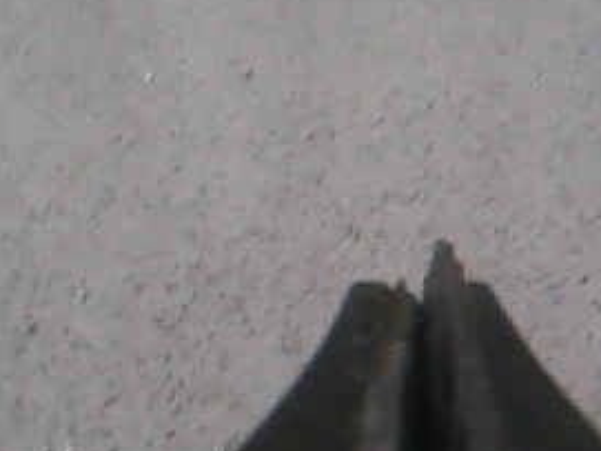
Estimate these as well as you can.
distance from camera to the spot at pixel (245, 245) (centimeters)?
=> About 30.6 cm
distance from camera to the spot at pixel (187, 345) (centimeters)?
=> About 27.1 cm
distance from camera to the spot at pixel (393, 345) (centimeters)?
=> About 10.4 cm
